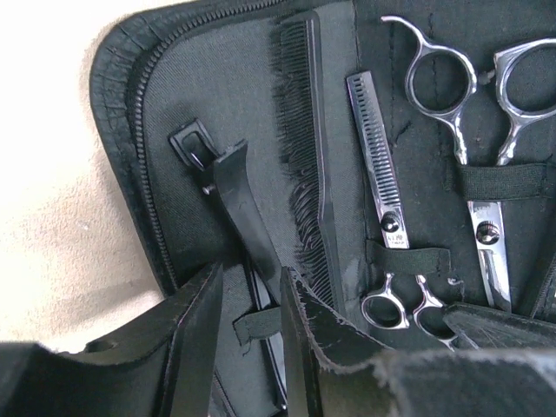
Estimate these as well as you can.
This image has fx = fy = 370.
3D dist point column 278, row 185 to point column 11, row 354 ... 126 millimetres
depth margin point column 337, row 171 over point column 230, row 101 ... 31 millimetres
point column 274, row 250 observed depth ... 161 millimetres
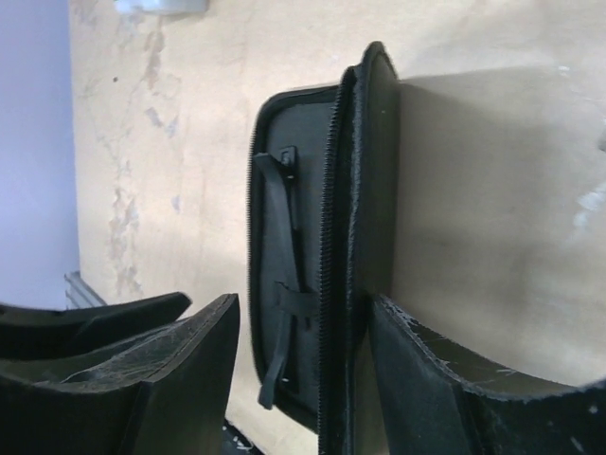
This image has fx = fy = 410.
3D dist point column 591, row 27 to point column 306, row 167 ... 148 millimetres
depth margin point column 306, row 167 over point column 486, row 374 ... 173 millimetres
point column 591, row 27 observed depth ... 147 millimetres
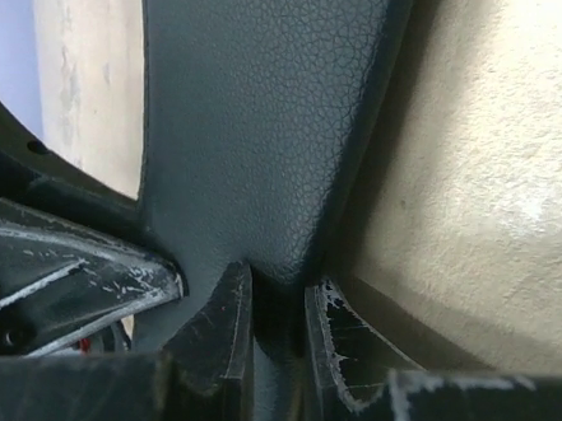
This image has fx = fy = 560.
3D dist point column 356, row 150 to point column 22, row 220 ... 121 millimetres
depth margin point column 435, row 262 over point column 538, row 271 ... 22 millimetres
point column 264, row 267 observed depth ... 145 millimetres
